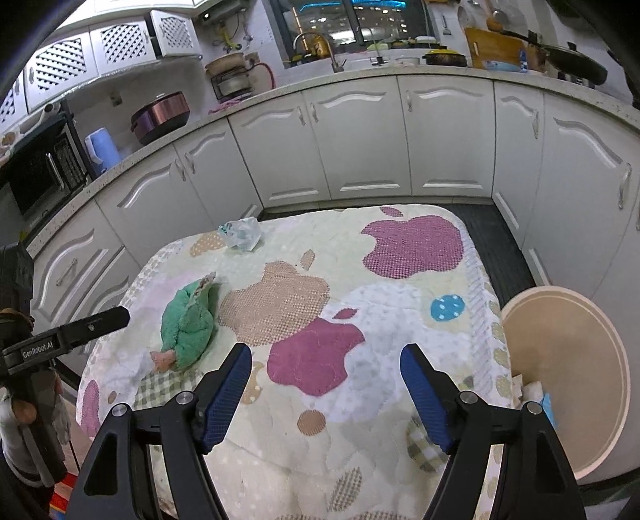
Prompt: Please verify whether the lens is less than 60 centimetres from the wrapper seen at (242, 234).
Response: yes

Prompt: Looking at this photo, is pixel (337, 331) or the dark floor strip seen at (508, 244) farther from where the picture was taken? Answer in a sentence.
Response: As for pixel (337, 331) and the dark floor strip seen at (508, 244), the farther away is the dark floor strip seen at (508, 244).

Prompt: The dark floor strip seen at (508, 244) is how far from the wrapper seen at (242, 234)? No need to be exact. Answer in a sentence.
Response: A string stretched from the wrapper seen at (242, 234) to the dark floor strip seen at (508, 244) would measure 109 centimetres.

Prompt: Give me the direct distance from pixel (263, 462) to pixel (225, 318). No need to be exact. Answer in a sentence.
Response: The segment joining pixel (263, 462) and pixel (225, 318) has a length of 17 centimetres.

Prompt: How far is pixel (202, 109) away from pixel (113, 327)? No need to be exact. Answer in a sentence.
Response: The 3D distance between pixel (202, 109) and pixel (113, 327) comes to 187 centimetres.

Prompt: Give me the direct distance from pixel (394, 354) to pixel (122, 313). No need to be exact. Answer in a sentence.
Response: The vector from pixel (394, 354) to pixel (122, 313) has a length of 23 centimetres.

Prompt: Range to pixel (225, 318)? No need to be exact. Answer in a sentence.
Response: The range from the camera to pixel (225, 318) is 27 centimetres.

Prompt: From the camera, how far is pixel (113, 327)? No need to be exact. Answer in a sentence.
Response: Pixel (113, 327) is at a depth of 15 centimetres.

